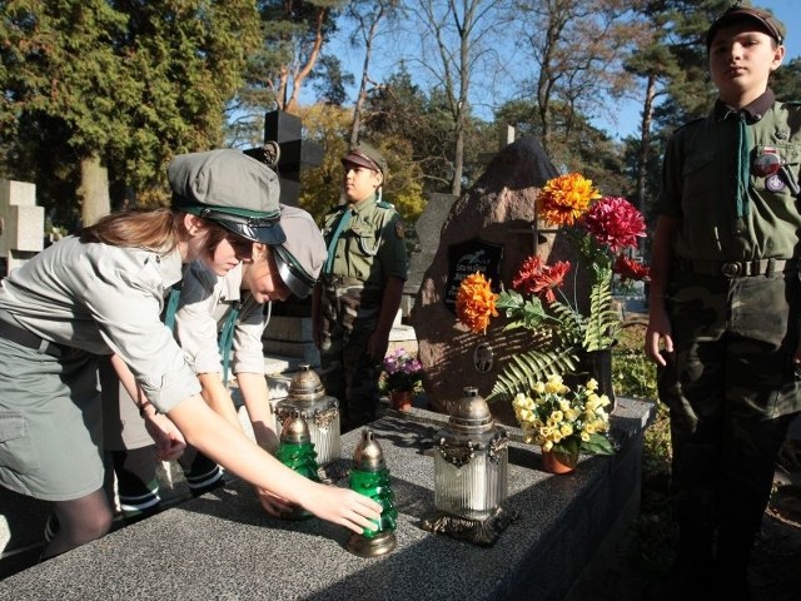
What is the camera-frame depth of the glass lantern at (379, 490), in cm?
164.9
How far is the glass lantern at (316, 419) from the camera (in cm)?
227.9
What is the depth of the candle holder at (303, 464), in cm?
190.3
